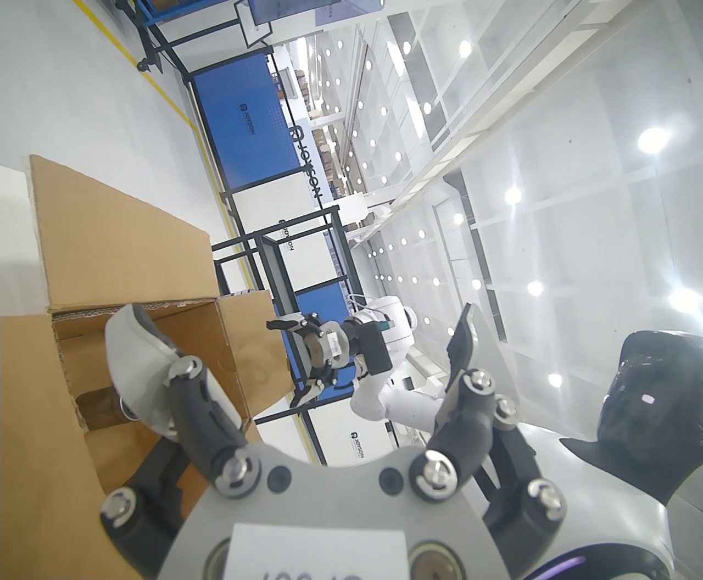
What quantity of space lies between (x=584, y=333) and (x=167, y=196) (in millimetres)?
5868

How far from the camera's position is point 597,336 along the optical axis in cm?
389.0

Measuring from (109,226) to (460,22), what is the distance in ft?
19.120

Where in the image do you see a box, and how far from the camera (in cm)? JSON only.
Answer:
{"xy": [127, 247], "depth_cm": 25.9}

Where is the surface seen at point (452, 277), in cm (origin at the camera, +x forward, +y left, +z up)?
(609.2, -272.3, 40.4)

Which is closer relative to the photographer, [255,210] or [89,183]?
[89,183]

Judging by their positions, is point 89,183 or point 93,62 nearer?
point 89,183

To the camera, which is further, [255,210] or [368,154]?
[368,154]

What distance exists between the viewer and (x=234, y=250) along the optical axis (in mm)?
2971

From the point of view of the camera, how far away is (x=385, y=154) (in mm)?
6220

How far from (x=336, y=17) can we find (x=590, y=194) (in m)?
4.256

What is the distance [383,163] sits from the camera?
249.87 inches

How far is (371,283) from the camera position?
7.198 metres

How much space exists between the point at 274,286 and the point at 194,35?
3.071 metres

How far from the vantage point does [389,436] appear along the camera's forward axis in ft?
10.979

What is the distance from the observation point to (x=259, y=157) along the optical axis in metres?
3.065

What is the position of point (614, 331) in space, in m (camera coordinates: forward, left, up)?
(3.663, -4.181, -0.546)

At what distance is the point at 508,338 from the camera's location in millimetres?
5413
